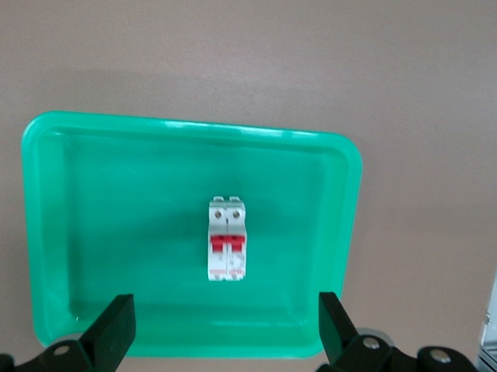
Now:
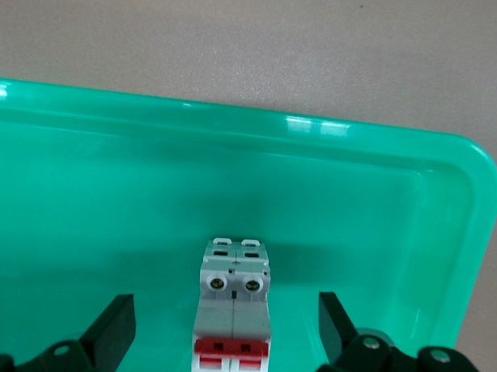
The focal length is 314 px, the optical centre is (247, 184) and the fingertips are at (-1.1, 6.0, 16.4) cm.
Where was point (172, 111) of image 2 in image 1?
[187, 126]
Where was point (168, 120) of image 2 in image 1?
[188, 132]
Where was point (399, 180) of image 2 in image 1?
[314, 159]
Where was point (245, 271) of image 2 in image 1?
[232, 207]
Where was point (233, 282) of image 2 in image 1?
[226, 214]
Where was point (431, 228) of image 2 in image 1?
[333, 184]
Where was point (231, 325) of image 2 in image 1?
[226, 231]
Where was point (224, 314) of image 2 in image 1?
[223, 228]
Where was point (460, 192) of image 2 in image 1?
[343, 163]
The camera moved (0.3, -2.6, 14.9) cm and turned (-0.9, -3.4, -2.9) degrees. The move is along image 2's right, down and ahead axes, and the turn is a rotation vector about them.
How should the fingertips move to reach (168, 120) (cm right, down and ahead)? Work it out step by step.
Match in image 1: (188, 132)
Lens distortion: small
With the camera's turn undone = (188, 132) rotated by (0.9, 3.4, 2.9) degrees = (210, 125)
Parallax in x = 210 - 168 = 42 px
Pixels from centre = 210 - 247 = -37 px
Depth = (focal length × move right - pixels from centre × move ahead) / parallax = (314 × 0.3 - (-37) × 14.9) / 42 = (94.2 - (-551.3)) / 42 = 645.5 / 42 = 15.4 cm
Right of the camera = (x - centre x) × depth / focal length = (168 - 247) × 15.4 / 314 = -3.9 cm
Down from the camera = (y - centre y) × depth / focal length = (120 - 184) × 15.4 / 314 = -3.1 cm
Offset = (right, down, depth) - fingertips = (-3.9, -3.1, 15.4) - (-1.1, 6.0, 16.4) = (-2.8, -9.1, -1.0) cm
If I closed now, would that point be between the fingertips? no
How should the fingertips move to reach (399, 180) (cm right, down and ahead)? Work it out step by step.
Match in image 1: (314, 159)
Lens distortion: small
With the camera's turn undone = (314, 159) rotated by (0.9, 3.4, 2.9) degrees = (335, 158)
Parallax in x = 335 - 399 = -64 px
Pixels from centre = 335 - 247 = 88 px
Depth = (focal length × move right - pixels from centre × move ahead) / parallax = (314 × 0.3 - 88 × 14.9) / (-64) = (94.2 - 1311.2) / (-64) = -1217 / (-64) = 19.0 cm
Right of the camera = (x - centre x) × depth / focal length = (399 - 247) × 19.0 / 314 = 9.2 cm
Down from the camera = (y - centre y) × depth / focal length = (180 - 184) × 19.0 / 314 = -0.2 cm
Offset = (right, down, depth) - fingertips = (9.2, -0.2, 19.0) - (-1.1, 6.0, 16.4) = (10.3, -6.2, 2.6) cm
If I closed now, would that point be between the fingertips? no
